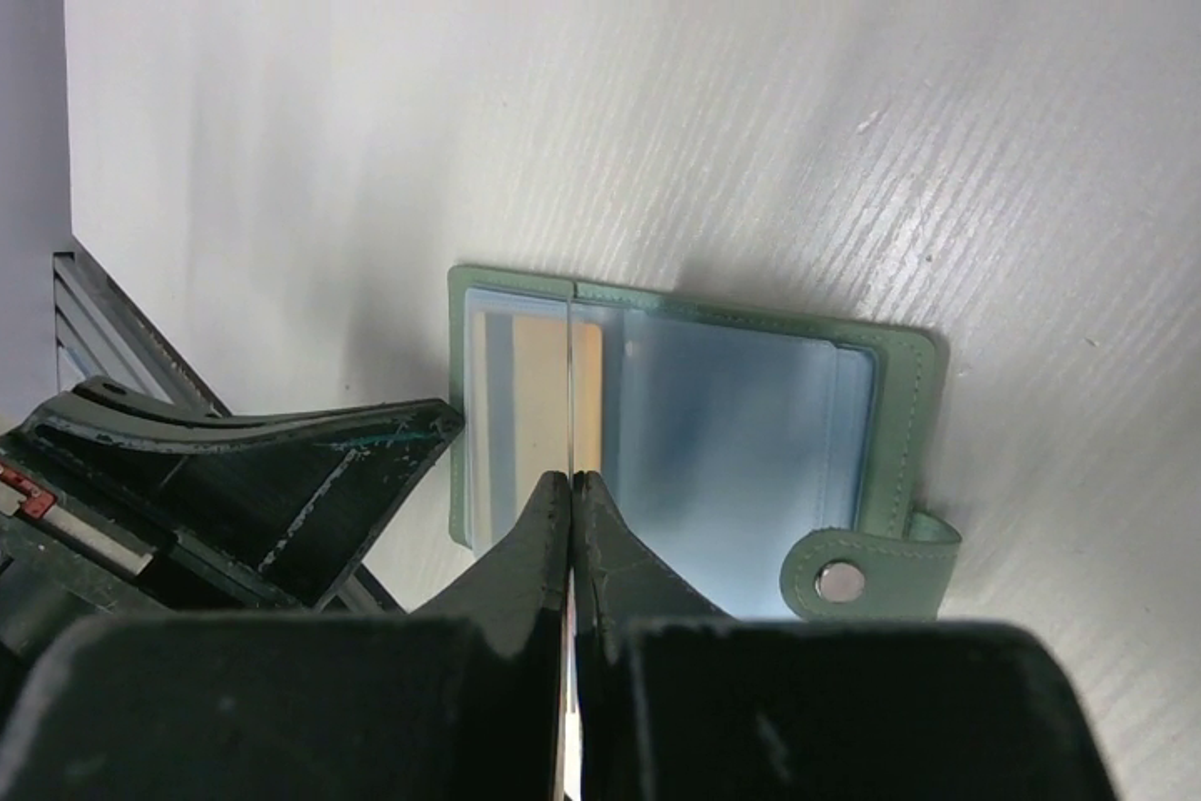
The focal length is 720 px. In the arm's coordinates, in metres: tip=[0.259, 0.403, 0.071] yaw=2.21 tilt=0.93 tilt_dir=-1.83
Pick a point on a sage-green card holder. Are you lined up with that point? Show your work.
Sage-green card holder: pixel (746, 416)
Going straight down, the gripper lands at: (716, 429)
Error right in the picture ≈ 0.008 m
Error up in the picture ≈ 0.004 m
Picture right, in the arm's axes = (cos(yaw), sin(yaw)) = (cos(2.21), sin(2.21)) = (-0.597, 0.803)
Picture up, in the arm's axes = (-sin(yaw), cos(yaw)) = (-0.803, -0.597)
Move = error right × picture right + error up × picture up = 0.008 × (-0.597, 0.803) + 0.004 × (-0.803, -0.597) = (-0.008, 0.004) m
Target = tip + move = (0.259, 0.403) + (-0.008, 0.004) = (0.251, 0.407) m
Distance to move = √((-0.008)² + 0.004²) = 0.009 m
Lined up (within 0.02 m)? 0.009 < 0.02, so yes
